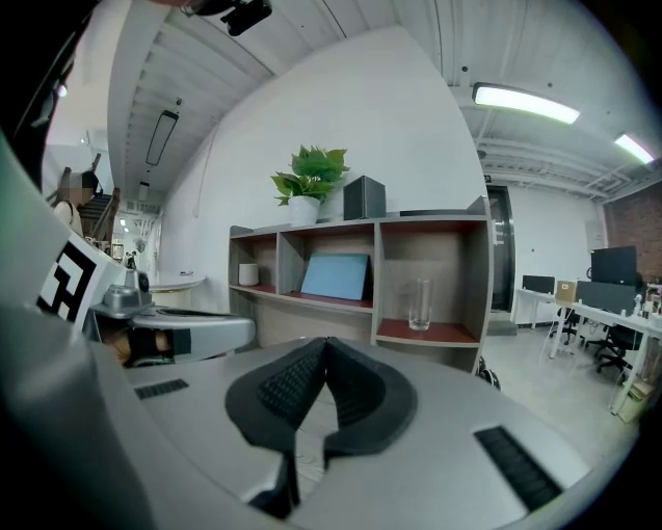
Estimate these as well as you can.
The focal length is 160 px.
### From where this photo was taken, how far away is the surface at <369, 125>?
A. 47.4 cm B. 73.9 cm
A

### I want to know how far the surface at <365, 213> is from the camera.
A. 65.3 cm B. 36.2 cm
B

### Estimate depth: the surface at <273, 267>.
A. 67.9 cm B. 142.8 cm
A

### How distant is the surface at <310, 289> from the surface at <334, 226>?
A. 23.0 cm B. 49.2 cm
A

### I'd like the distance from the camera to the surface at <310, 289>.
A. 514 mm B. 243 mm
A

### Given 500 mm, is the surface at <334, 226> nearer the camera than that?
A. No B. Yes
B

